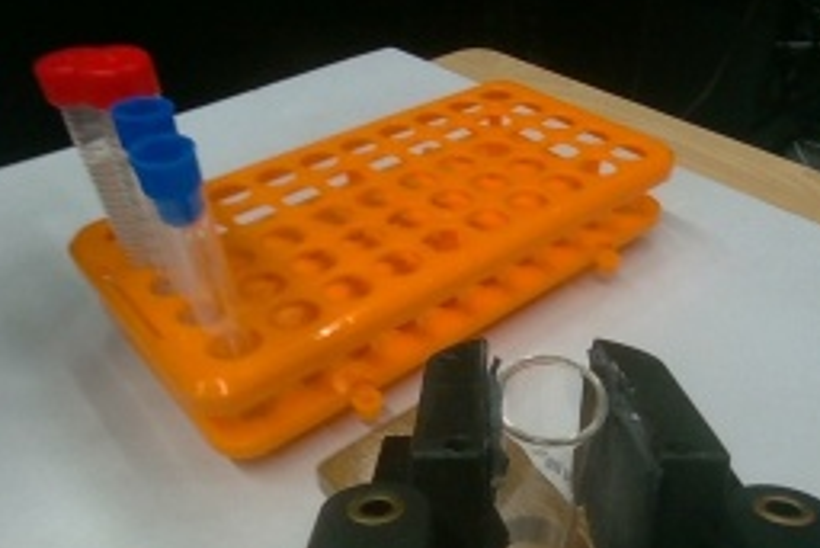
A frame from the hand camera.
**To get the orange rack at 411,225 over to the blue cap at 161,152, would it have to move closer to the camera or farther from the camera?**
closer

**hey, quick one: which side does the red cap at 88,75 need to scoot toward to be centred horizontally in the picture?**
right

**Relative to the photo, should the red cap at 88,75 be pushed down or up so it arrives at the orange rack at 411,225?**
down

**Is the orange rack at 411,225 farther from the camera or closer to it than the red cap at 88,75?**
farther

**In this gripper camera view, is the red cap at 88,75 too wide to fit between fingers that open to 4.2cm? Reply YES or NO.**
NO

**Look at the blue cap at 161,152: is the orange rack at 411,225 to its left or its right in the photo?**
right

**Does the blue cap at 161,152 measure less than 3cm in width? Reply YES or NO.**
YES

